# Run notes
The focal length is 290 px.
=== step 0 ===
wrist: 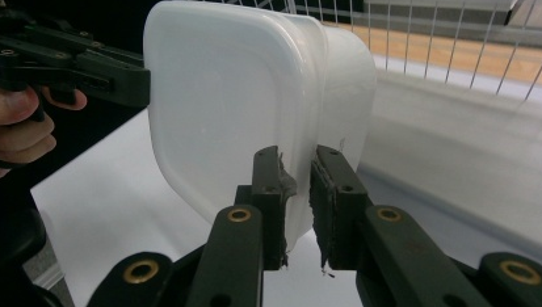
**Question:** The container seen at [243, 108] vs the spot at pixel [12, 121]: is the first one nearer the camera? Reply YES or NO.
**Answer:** YES

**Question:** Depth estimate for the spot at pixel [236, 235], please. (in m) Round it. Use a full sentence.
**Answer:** The camera is separated from the spot at pixel [236, 235] by 0.06m.

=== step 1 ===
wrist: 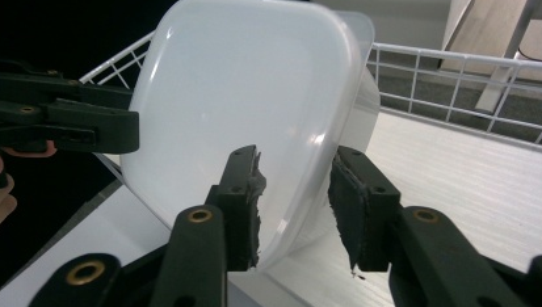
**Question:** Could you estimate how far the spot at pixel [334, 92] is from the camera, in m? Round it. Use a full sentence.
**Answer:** Seen from the camera, the spot at pixel [334, 92] lies at a depth of 0.12m.

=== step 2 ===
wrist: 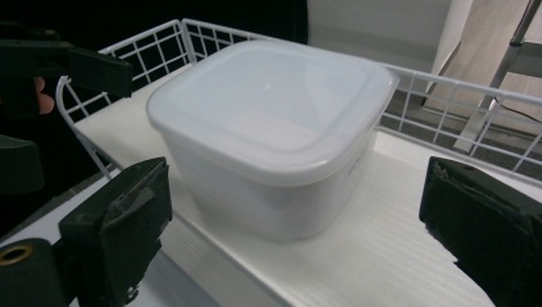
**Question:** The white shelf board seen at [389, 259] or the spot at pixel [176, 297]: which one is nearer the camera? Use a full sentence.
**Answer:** Between the white shelf board seen at [389, 259] and the spot at pixel [176, 297], the lens is nearest to the white shelf board seen at [389, 259].

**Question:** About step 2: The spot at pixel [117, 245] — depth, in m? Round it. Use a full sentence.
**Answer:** Along the camera's viewing axis, the spot at pixel [117, 245] is 0.06m out.

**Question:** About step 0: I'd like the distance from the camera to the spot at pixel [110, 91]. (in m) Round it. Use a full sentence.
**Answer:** The spot at pixel [110, 91] appears at a camera distance of 0.17m.

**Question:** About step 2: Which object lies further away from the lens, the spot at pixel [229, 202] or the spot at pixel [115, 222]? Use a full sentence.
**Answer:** Comparing how far the spot at pixel [229, 202] and the spot at pixel [115, 222] are from the camera, the farther is the spot at pixel [229, 202].

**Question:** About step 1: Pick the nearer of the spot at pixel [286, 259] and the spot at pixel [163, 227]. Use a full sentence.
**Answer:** Of the spot at pixel [163, 227] and the spot at pixel [286, 259], the one nearer the lens is the spot at pixel [286, 259].

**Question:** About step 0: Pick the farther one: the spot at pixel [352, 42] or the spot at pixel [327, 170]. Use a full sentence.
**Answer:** Between the spot at pixel [352, 42] and the spot at pixel [327, 170], the more distant from the lens is the spot at pixel [352, 42].

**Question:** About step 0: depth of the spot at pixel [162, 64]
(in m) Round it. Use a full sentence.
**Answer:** The estimated depth of the spot at pixel [162, 64] from the camera is 0.17m.

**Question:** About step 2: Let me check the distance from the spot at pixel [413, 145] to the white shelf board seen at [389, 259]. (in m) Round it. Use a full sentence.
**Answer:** Going straight from the spot at pixel [413, 145] to the white shelf board seen at [389, 259] covers 0.10m.

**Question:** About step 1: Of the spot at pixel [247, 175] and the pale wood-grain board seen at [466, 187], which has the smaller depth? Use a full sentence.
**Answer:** Of the spot at pixel [247, 175] and the pale wood-grain board seen at [466, 187], the one in front from the camera's view is the spot at pixel [247, 175].

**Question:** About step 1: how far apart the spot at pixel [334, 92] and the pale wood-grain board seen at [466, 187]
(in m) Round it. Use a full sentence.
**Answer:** The distance from the spot at pixel [334, 92] to the pale wood-grain board seen at [466, 187] is 0.11m.

